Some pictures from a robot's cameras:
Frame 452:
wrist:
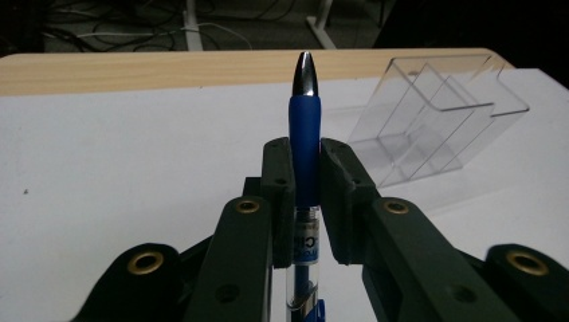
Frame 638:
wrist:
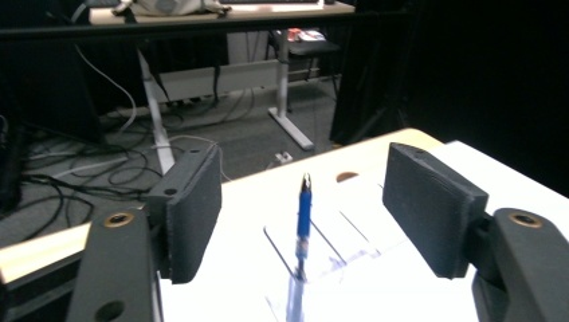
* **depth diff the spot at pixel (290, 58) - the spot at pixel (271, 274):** 1.538 m
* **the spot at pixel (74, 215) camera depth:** 1.199 m
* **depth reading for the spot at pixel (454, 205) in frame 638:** 0.076 m
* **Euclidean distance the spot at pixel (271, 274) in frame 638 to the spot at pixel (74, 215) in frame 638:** 1.234 m
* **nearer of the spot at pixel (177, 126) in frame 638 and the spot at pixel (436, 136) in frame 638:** the spot at pixel (436, 136) in frame 638
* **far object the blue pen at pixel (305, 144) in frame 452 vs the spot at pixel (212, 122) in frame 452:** the spot at pixel (212, 122) in frame 452
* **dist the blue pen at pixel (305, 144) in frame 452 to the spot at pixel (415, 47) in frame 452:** 1.485 m
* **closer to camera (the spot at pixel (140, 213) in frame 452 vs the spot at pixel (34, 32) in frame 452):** the spot at pixel (140, 213) in frame 452
